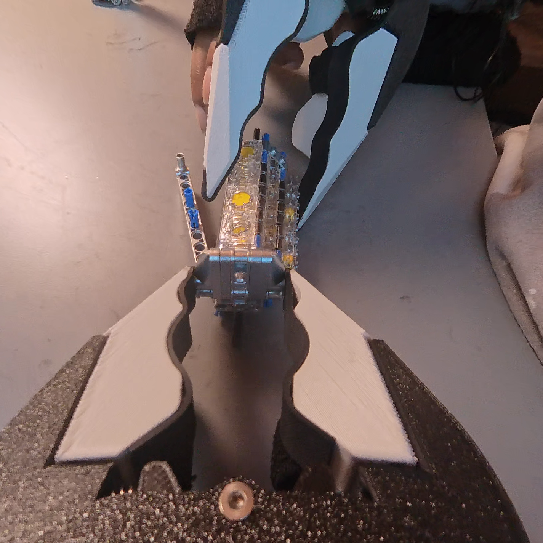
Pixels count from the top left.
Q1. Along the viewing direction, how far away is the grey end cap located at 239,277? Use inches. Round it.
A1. 5

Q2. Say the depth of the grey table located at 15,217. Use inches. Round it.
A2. 7

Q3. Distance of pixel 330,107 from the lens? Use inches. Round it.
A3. 7

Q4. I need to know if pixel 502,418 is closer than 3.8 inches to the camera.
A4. no

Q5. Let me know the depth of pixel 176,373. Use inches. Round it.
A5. 3

